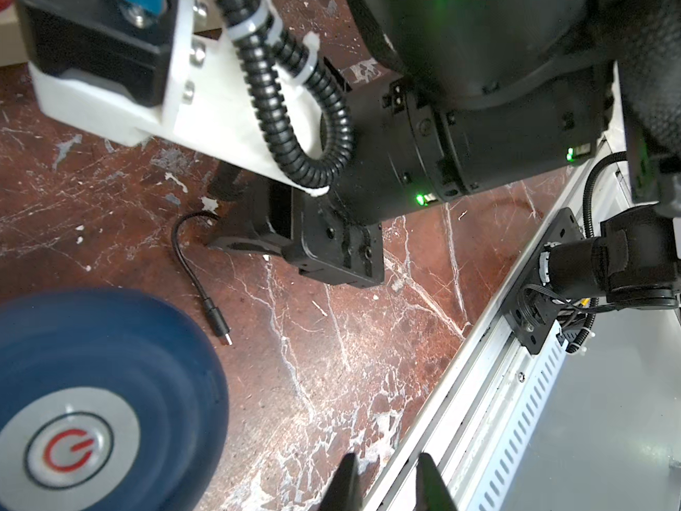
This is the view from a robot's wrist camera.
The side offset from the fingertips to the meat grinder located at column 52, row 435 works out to 8.6 cm left.
